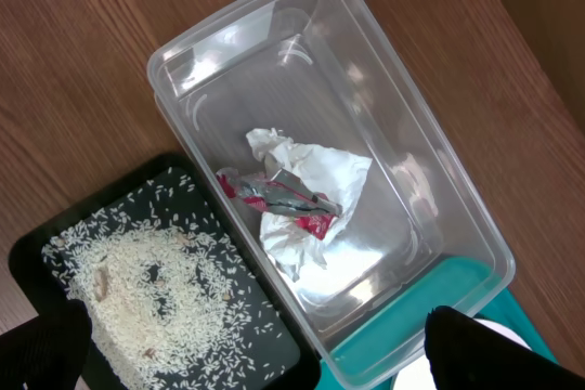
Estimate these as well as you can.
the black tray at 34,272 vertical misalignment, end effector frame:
Down: 14.4 centimetres.
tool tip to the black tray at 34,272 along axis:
20.1 centimetres.
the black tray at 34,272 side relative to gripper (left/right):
Left.
